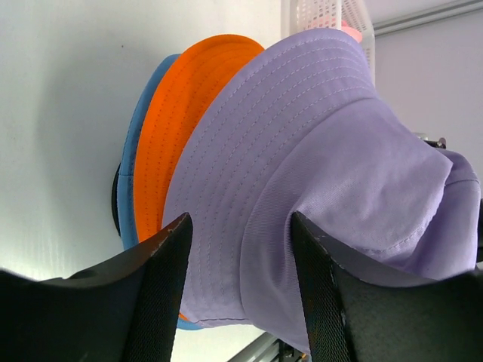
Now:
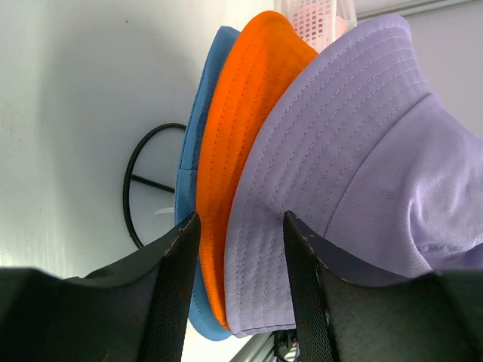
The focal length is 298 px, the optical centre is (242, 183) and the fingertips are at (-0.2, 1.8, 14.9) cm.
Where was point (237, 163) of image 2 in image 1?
[168, 170]
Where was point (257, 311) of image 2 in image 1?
[200, 303]
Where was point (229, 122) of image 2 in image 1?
[161, 135]
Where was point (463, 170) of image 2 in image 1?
[377, 175]
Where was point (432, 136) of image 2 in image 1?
[344, 142]
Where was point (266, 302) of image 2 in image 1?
[204, 295]
